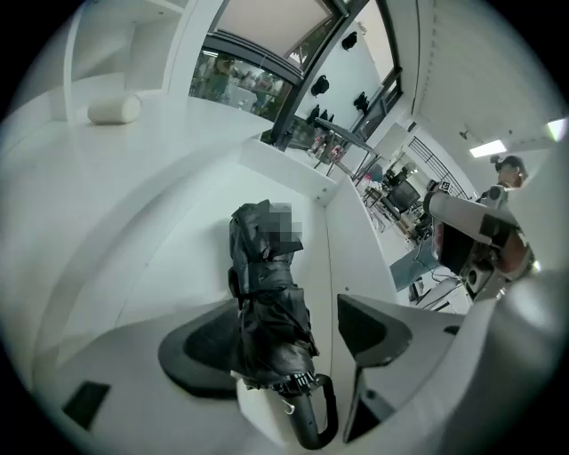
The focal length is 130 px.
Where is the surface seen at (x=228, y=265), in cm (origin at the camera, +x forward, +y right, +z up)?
(17.5, -8.0, -4.9)

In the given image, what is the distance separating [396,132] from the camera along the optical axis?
2.002 m

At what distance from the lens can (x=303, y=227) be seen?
0.297 m

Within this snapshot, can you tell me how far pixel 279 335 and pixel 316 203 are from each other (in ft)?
1.151

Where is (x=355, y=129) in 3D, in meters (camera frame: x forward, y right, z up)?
(1.934, 1.246, 1.834)

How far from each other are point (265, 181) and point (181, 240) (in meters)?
0.241

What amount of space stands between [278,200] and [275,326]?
0.868 ft

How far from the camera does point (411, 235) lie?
2785 millimetres

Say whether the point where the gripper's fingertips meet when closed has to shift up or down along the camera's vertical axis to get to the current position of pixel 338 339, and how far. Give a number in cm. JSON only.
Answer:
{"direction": "down", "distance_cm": 11.2}

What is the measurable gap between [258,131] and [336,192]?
0.251 m

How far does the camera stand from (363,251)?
19.8 cm

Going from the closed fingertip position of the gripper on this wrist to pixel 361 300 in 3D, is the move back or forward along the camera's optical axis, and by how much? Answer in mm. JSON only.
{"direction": "back", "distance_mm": 47}

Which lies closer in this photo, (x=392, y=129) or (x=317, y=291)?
(x=317, y=291)

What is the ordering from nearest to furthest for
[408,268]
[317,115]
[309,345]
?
[309,345], [408,268], [317,115]

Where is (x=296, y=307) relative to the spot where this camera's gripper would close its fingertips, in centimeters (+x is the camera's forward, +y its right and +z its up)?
(0.3, 0.1, -1.7)

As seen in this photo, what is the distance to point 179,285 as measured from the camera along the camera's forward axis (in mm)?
129

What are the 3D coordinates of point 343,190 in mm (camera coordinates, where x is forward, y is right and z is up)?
(328, 150, 104)

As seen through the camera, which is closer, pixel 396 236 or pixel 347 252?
pixel 347 252

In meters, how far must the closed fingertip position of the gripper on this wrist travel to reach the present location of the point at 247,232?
0.076

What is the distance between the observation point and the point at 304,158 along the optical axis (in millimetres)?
1463

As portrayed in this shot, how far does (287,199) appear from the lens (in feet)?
1.086

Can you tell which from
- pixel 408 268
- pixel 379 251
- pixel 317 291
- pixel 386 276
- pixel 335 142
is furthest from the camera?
pixel 335 142

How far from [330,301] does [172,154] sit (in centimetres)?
28.4

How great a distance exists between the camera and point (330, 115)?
55.42 inches

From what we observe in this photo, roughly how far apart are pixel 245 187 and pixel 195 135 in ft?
0.584

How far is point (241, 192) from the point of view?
271 mm
